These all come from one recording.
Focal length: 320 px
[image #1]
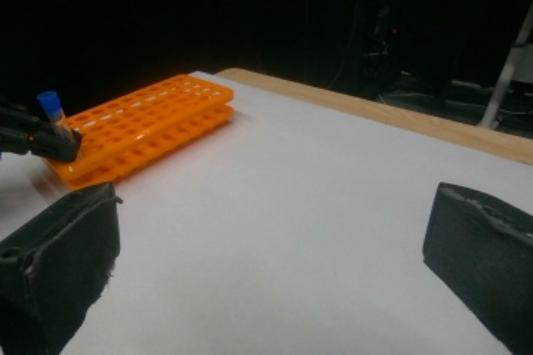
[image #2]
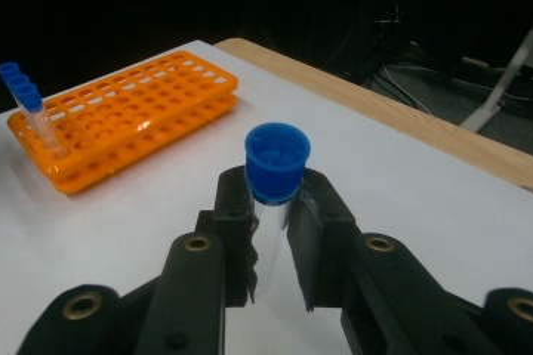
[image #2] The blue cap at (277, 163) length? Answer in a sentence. Based on the photo, the length of the blue cap at (277, 163) is estimated at 0.8 in.
